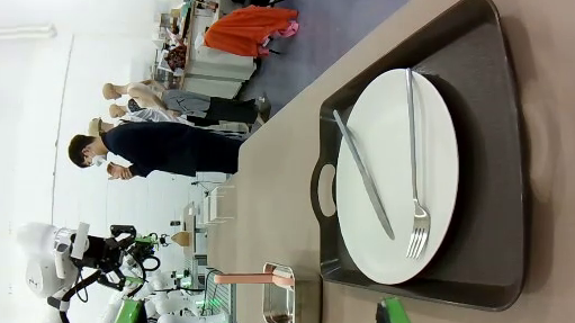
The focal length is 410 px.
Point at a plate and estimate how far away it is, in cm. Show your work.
Location: (403, 166)
Edges: (391, 284), (403, 69)
Size in the image = sqrt((403 - 391)**2 + (284 - 69)**2) = 215 px
True size ~ 25.5 cm
Depth = focal length * true size / size in the image = 410 * 25.5 / 215 = 48.6 cm
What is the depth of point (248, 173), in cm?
123.4
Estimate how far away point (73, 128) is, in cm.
418.7
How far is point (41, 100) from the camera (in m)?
4.055
